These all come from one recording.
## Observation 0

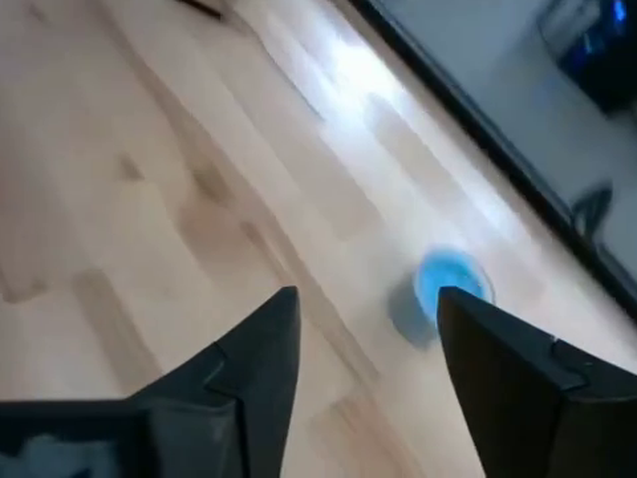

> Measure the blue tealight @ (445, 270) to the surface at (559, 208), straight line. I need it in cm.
17.3 centimeters.
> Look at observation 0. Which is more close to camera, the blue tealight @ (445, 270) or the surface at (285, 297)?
The surface at (285, 297).
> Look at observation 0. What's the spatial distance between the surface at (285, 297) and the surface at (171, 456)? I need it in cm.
5.8 centimeters.
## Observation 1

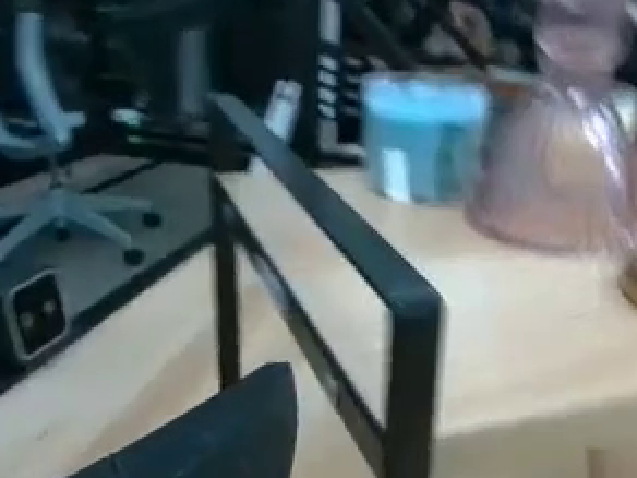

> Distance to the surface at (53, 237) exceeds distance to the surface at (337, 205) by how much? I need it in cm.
264.5 centimeters.
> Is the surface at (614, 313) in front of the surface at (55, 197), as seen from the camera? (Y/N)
Y.
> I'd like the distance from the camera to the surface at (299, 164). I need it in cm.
20.8 centimeters.
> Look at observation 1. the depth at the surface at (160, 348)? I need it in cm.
47.3 centimeters.
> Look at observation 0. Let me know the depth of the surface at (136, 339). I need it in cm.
22.5 centimeters.
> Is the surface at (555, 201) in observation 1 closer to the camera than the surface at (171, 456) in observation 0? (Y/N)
N.
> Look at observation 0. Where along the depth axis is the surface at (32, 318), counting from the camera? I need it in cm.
21.6 centimeters.
